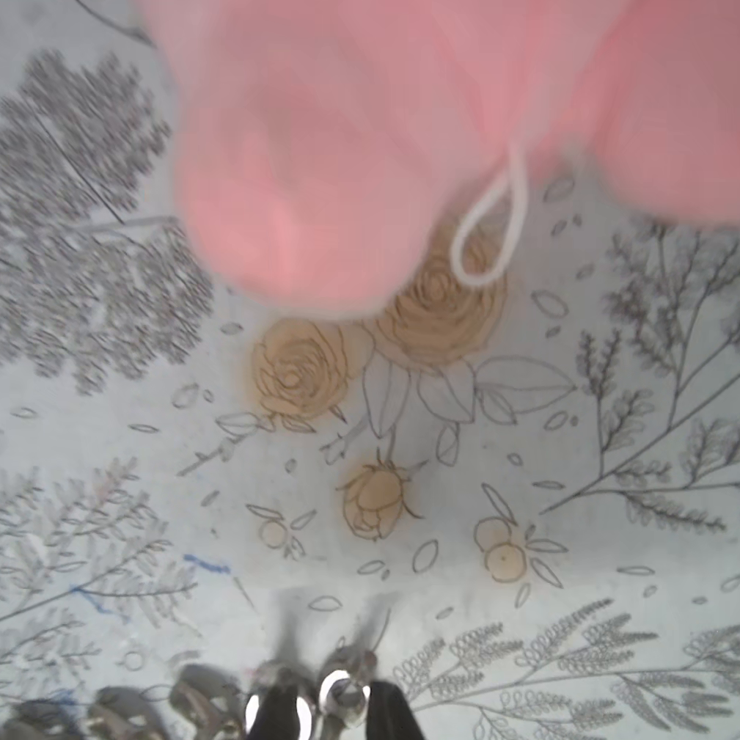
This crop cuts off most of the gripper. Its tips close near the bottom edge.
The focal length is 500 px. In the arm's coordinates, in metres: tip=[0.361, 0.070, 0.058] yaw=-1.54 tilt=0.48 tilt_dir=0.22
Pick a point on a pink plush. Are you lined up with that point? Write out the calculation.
Pink plush: pixel (395, 105)
Going straight down, the gripper lands at: (348, 626)
Error right in the image ≈ 0.011 m
Error up in the image ≈ 0.084 m
Image right, in the arm's axes = (cos(yaw), sin(yaw)) = (cos(-1.54), sin(-1.54)) = (0.031, -1.000)
Image up, in the arm's axes = (-sin(yaw), cos(yaw)) = (1.000, 0.031)
Move = error right * image right + error up * image up = 0.011 * (0.031, -1.000) + 0.084 * (1.000, 0.031) = (0.084, -0.008) m
Goal = tip + move = (0.361, 0.070) + (0.084, -0.008) = (0.445, 0.062) m
Length of the move = sqrt(0.084^2 + (-0.008)^2) = 0.084 m
Lined up (within 0.02 m)? 0.084 >= 0.02, so no
